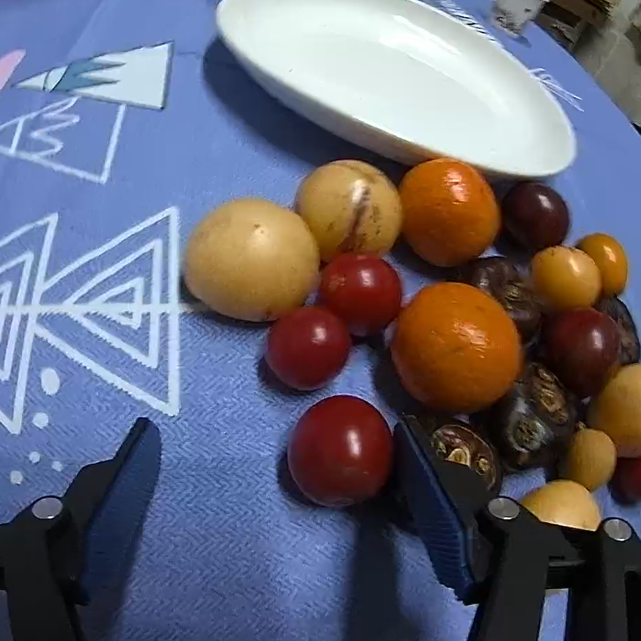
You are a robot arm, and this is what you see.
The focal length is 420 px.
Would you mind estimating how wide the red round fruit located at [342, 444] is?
3.1 cm

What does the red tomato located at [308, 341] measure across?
2.6 cm

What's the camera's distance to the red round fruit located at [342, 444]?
11.0 cm

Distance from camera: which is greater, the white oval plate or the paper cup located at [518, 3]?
the paper cup

